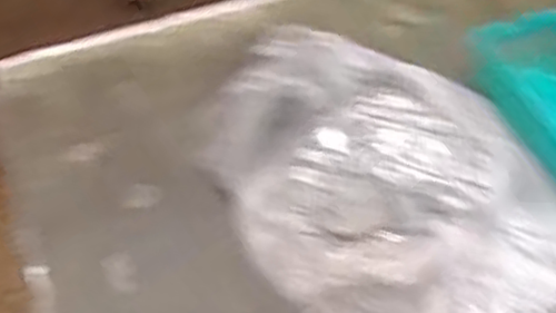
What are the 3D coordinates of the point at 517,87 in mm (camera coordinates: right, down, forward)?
(581, -167, 1910)

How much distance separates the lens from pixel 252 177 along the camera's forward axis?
161.0cm

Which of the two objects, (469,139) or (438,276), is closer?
(438,276)

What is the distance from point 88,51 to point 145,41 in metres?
0.14

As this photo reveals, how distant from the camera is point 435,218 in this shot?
1384mm

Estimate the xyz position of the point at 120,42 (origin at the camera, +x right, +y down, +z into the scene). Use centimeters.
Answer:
(-39.2, -28.3, 194.3)

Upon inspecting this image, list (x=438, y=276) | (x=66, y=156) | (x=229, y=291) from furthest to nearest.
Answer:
(x=66, y=156) > (x=229, y=291) > (x=438, y=276)

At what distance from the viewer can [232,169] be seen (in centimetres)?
162.0

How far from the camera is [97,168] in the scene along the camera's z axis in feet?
5.49

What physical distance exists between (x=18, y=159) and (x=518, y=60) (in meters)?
1.21

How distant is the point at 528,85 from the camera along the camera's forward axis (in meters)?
1.90

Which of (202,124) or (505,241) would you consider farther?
(202,124)

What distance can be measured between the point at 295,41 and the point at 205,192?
39.6 centimetres

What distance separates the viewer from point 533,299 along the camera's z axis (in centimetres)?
138.3

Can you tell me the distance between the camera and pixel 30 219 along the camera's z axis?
5.383ft

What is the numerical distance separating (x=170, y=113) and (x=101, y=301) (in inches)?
16.39

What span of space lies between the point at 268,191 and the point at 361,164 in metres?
0.20

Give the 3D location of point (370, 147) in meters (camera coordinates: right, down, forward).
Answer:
(0.185, -0.018, 1.566)

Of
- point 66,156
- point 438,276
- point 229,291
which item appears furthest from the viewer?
point 66,156

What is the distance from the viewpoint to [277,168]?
62.74 inches

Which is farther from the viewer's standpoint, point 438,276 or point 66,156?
point 66,156

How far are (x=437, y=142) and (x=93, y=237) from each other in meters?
0.74

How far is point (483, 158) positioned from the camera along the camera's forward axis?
63.66 inches
